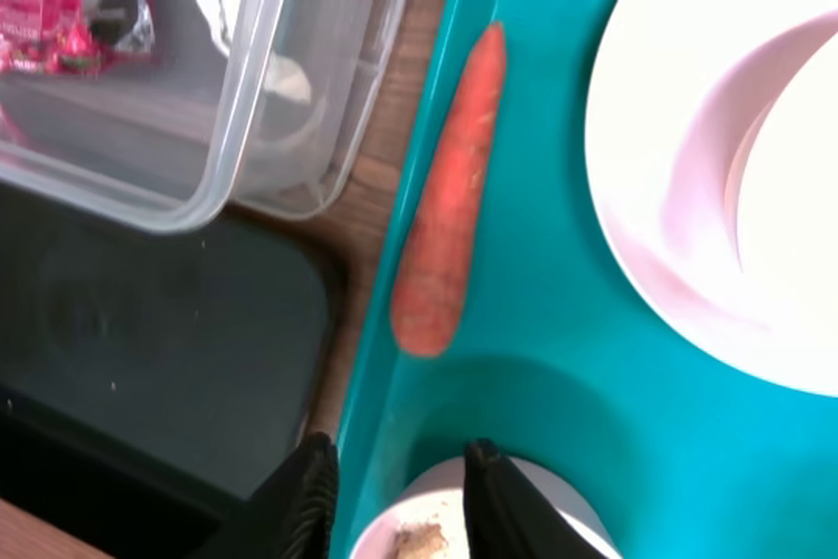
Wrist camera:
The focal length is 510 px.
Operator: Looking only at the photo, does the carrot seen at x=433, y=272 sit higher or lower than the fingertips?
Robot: higher
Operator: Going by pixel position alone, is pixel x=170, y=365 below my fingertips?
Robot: no
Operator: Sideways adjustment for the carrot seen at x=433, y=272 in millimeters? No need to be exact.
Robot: 13 right
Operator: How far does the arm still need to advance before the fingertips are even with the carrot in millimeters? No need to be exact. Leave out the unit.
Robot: 104
